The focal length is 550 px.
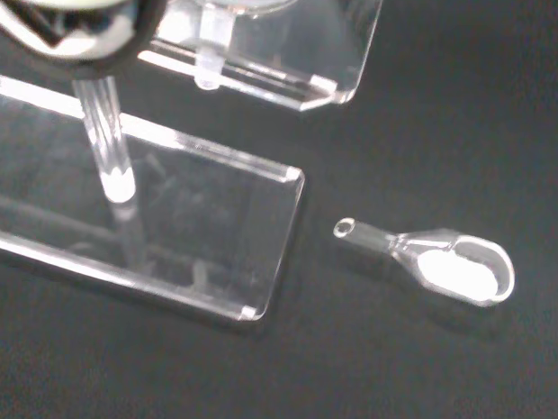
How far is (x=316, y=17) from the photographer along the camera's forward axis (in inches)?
6.06

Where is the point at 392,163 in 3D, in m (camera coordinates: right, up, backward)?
(0.074, 0.030, -0.357)

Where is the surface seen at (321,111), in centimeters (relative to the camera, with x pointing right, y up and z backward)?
(2.9, 6.6, -36.7)

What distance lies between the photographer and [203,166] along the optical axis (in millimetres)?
336

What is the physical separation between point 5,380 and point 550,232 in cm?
32.3

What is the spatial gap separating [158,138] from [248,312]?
12.2 cm

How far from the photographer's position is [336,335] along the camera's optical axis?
30.3 centimetres

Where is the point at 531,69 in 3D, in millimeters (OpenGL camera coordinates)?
(186, 103, -408)

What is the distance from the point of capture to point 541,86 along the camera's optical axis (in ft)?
1.32

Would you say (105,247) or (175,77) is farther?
(175,77)

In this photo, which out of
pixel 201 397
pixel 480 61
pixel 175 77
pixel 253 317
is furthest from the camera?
pixel 480 61

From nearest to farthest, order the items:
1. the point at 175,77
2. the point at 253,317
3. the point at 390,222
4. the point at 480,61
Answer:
the point at 253,317
the point at 390,222
the point at 175,77
the point at 480,61

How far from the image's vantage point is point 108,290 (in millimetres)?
296

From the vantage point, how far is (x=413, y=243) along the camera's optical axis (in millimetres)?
324

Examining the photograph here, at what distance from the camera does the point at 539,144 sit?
38.0 centimetres

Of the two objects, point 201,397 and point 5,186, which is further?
point 5,186

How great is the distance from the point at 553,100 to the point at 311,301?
0.783 ft

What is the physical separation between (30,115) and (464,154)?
0.28 meters

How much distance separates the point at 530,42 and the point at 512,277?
199 millimetres

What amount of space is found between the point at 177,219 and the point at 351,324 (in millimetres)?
116

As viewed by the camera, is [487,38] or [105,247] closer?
[105,247]

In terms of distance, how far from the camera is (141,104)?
349 millimetres

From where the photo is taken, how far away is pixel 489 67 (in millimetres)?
403
